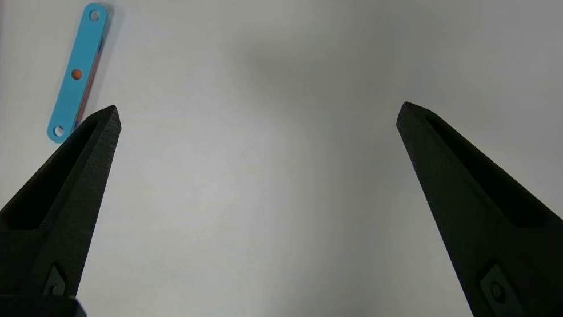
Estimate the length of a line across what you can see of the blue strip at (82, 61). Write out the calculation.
Physical size: about 11.9 cm
Endpoints: (57, 142), (100, 4)
Size in pixels = sqrt((100 - 57)^2 + (142 - 4)^2) = 145 px
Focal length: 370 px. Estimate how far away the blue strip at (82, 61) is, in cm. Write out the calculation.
Distance = focal length * physical size / size in pixels = 370 * 11.9 / 145 = 30.4 cm
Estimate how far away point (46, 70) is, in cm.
32.1
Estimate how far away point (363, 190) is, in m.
0.306
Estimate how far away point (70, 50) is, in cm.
31.8
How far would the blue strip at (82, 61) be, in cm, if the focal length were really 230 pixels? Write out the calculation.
Distance = focal length * physical size / size in pixels = 230 * 11.9 / 145 = 18.9 cm
